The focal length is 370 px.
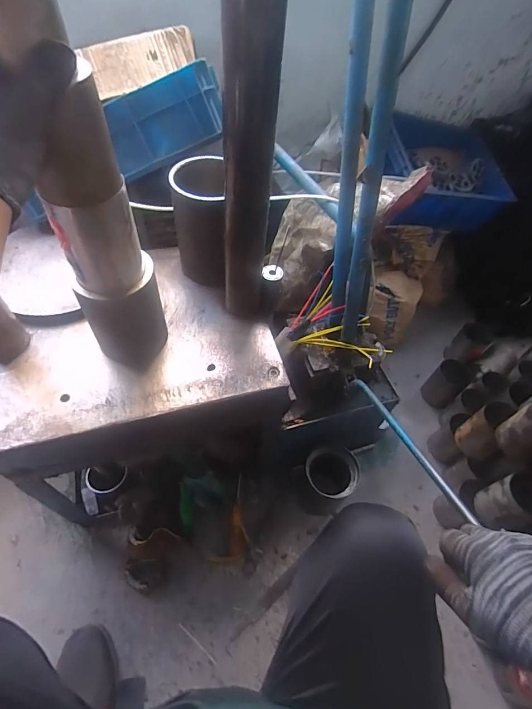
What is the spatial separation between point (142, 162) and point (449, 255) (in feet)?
3.588

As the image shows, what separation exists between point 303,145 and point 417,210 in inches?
15.63

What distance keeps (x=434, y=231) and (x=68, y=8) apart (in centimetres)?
102.8

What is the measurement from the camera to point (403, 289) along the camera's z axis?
113.2 cm

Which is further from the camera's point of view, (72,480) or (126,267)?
(72,480)

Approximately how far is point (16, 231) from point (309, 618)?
33.35 inches

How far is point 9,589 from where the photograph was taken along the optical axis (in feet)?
2.552

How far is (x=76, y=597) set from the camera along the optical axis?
77.4 cm

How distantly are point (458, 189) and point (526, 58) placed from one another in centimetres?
49.8

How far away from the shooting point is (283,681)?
1.417 ft

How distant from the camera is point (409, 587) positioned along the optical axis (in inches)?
17.74

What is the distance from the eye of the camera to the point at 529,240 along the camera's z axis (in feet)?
3.599

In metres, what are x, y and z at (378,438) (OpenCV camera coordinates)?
(0.312, 0.233, 1.022)

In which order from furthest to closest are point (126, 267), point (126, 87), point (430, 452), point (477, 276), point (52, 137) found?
point (477, 276)
point (430, 452)
point (126, 87)
point (126, 267)
point (52, 137)

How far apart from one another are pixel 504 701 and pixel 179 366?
0.895 metres

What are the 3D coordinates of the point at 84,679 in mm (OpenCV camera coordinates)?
(-327, 586, 667)

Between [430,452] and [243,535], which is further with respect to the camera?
[430,452]

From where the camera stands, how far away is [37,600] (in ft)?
2.533

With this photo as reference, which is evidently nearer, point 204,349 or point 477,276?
point 204,349

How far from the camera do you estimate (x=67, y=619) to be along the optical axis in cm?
75.2

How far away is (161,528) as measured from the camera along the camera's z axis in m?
0.797

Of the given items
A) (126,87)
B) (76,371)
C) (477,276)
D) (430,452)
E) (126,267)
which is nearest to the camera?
(126,267)

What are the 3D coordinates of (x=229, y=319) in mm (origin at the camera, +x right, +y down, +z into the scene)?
(-67, -64, 681)
